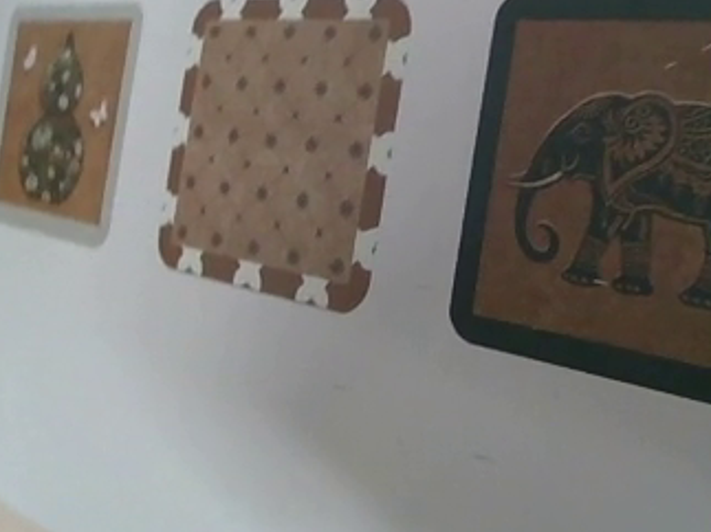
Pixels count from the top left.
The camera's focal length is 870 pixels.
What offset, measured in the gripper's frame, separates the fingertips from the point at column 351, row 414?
0.5 cm left, 0.0 cm up and 1.7 cm forward to get there.
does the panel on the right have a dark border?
Yes, it has a dark, nearly black border.
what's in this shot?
A tilted, slightly blurry view of three brown rounded-corner pictures or panels on a pale surface, showing a gourd shape, a dotted pattern and a decorated elephant.
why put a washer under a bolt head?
It spreads the clamping load and protects the surface underneath.
